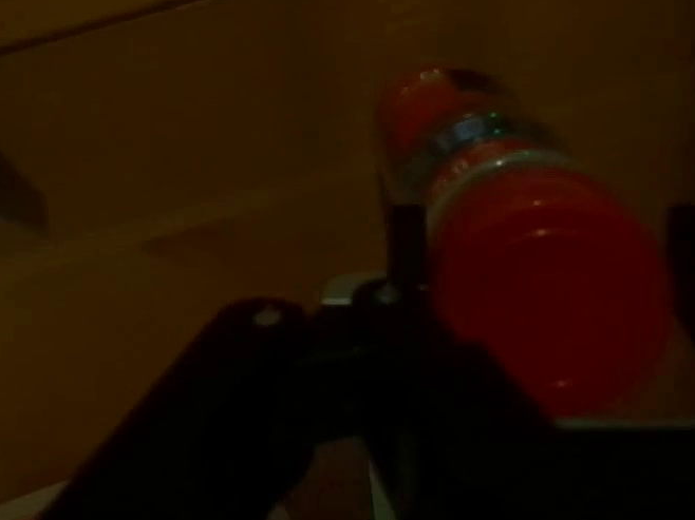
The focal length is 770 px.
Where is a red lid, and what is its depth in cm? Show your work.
Position in the image: (546, 262)
Edge pixels: (456, 198), (653, 366)
Size in the image = sqrt((653 - 456)^2 + (366 - 198)^2) = 259 px
Physical size ≈ 5.2 cm
Distance from the camera = focal length * physical size / size in the image = 770 * 5.2 / 259 = 15.5 cm
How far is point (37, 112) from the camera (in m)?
0.270
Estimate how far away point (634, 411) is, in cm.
34.2
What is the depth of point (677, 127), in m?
0.300
